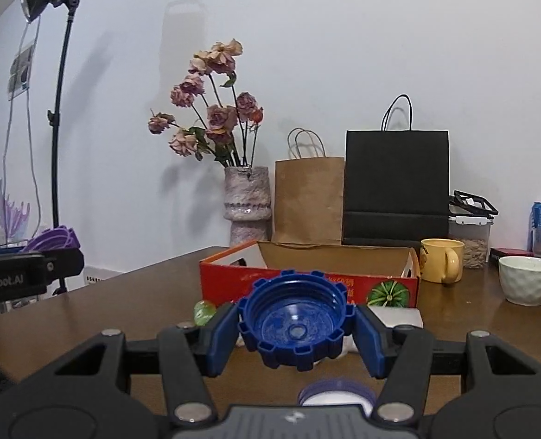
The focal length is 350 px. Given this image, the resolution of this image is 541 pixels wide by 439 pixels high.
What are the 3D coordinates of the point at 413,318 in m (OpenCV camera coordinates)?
(0.163, 0.114, 0.361)

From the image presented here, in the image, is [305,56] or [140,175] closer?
[305,56]

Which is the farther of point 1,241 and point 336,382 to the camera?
point 1,241

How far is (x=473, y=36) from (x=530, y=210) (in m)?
0.504

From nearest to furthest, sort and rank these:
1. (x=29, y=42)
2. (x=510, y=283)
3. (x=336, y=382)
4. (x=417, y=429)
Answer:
(x=417, y=429)
(x=336, y=382)
(x=510, y=283)
(x=29, y=42)

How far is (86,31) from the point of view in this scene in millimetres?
1350

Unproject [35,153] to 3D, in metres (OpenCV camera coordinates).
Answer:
(-1.314, -0.371, 1.577)

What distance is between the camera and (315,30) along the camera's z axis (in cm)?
91.8

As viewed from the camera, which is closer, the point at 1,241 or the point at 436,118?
the point at 436,118

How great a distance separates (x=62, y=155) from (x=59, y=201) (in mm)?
226

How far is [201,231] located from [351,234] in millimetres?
533

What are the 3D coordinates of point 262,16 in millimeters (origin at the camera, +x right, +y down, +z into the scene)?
(-37, -658, 981)

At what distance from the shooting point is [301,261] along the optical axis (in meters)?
0.713

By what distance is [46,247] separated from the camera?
21.7 centimetres

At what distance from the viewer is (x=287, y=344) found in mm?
132

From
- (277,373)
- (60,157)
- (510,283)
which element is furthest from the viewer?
(60,157)

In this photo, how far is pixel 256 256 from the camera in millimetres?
719

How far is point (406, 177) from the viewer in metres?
0.756

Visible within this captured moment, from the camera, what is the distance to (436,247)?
62.1 cm

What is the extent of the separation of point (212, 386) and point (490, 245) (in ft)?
2.628

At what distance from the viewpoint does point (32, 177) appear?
63.45 inches

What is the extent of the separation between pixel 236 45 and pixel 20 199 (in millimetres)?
1769

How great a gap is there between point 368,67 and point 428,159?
1.079ft
